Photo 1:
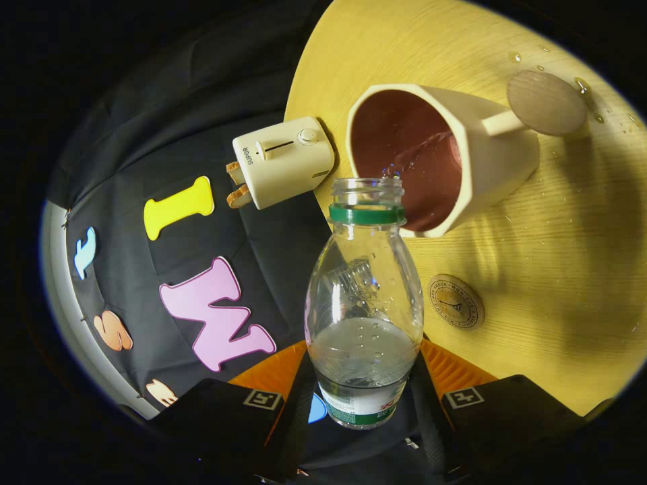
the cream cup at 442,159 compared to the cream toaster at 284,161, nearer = The cream cup
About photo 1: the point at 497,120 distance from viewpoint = 4cm
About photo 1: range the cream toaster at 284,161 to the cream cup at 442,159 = 25cm
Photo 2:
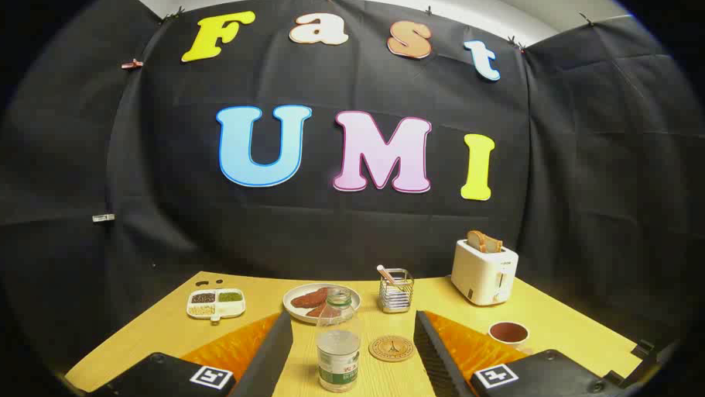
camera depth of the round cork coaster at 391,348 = 40cm
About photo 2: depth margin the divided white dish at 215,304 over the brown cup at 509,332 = 19cm
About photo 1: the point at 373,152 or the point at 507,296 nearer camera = The point at 373,152
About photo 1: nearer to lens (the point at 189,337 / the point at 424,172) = The point at 424,172
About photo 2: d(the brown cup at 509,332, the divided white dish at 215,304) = 64cm
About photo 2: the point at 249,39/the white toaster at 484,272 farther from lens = The point at 249,39
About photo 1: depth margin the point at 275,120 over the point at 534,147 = 69cm
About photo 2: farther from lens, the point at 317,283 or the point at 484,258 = The point at 317,283
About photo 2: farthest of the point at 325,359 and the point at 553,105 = The point at 553,105
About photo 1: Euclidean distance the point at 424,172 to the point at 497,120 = 8cm
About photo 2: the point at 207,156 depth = 73cm
